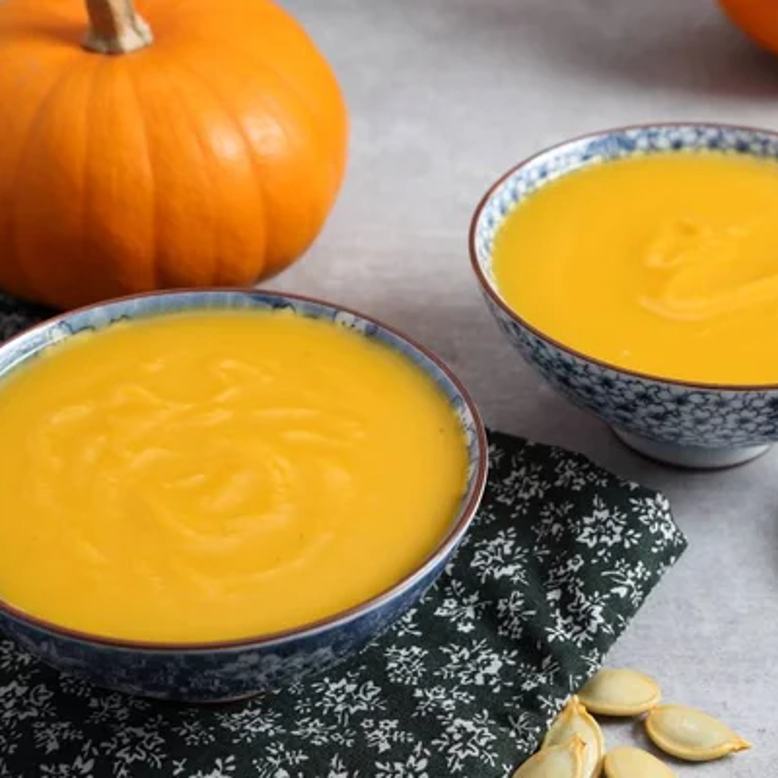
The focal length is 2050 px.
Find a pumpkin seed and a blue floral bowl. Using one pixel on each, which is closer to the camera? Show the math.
Pumpkin seed: pixel (691, 734), depth: about 51.4 cm
Blue floral bowl: pixel (183, 660), depth: about 45.8 cm
Comparison: 45.8 < 51.4
Closer to the camera: blue floral bowl
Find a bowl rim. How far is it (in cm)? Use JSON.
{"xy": [209, 644], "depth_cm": 45.6}
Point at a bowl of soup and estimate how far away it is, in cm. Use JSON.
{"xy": [199, 489], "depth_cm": 50.8}
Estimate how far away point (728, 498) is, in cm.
59.7
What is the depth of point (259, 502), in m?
0.504
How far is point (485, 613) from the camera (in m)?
0.548
